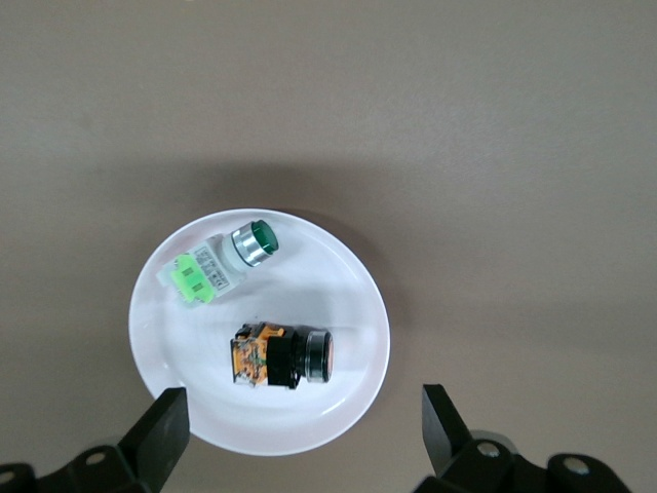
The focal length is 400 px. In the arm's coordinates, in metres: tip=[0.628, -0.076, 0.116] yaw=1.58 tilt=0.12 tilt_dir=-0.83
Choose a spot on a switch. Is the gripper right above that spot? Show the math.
Switch: pixel (282, 356)
Going straight down, the gripper lands at: (329, 297)
Offset right in the picture ≈ -0.029 m
Offset up in the picture ≈ -0.033 m
Picture right, in the arm's axes = (cos(yaw), sin(yaw)) = (cos(1.58), sin(1.58)) = (-0.009, 1.000)
Picture up, in the arm's axes = (-sin(yaw), cos(yaw)) = (-1.000, -0.009)
Move = offset right · picture right + offset up · picture up = -0.029 · (-0.009, 1.000) + (-0.033) · (-1.000, -0.009) = (0.033, -0.029) m
Goal = tip + move = (0.628, -0.076) + (0.033, -0.029) = (0.661, -0.105) m
Distance to move = √(0.033² + (-0.029)²) = 0.044 m
Lined up (within 0.02 m)? 0.044 ≥ 0.02, so no
